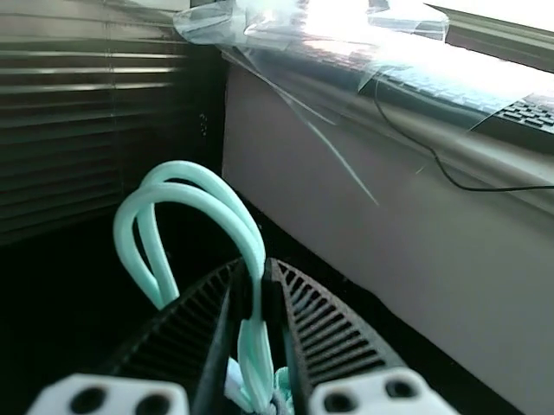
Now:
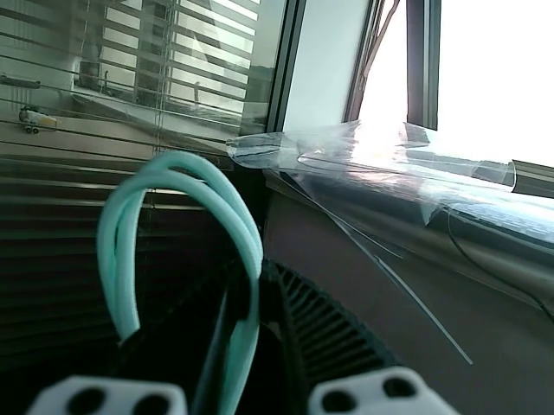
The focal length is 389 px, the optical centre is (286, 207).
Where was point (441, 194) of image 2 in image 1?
[377, 60]
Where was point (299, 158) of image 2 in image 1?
[246, 31]
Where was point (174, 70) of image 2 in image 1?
out of view
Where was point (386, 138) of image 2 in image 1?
[335, 0]
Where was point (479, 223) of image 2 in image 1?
[402, 88]
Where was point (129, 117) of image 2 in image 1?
out of view
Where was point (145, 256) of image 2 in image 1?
[117, 133]
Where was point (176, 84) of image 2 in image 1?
out of view
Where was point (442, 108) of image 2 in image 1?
out of view
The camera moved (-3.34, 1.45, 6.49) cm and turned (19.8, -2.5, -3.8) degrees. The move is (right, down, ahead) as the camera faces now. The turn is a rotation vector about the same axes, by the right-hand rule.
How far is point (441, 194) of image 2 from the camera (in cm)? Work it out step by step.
Match in image 1: (377, 60)
Lens distortion: small
Without the rotation = (377, 60) rotated by (-19.8, 2.5, 3.8) degrees = (394, 206)
Shift in x = 394 − 441 = -47 px
Pixels from centre = 394 − 286 = 108 px
Depth = (focal length × move right − pixels from centre × move ahead) / shift = (389 × (-3.34) − 108 × 6.49) / (-47) = (-1299.26 − 700.92) / (-47) = -2000.18 / (-47) = 42.6 cm
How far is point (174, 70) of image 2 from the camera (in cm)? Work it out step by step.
Match in image 1: out of view, so can't triangulate
Depth ≈ 54.5 cm
